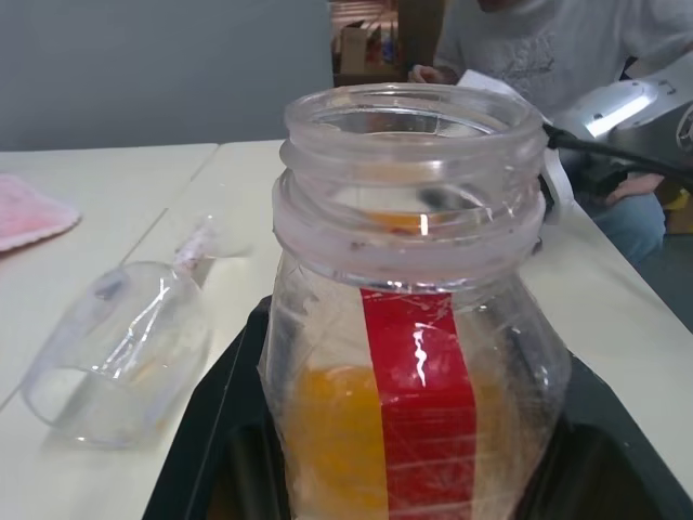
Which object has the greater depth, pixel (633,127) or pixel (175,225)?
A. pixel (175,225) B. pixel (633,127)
A. pixel (175,225)
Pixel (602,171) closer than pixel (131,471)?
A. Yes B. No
B. No
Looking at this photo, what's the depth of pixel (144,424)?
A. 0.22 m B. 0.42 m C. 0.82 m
A. 0.22 m
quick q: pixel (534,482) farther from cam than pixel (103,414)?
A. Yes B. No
B. No
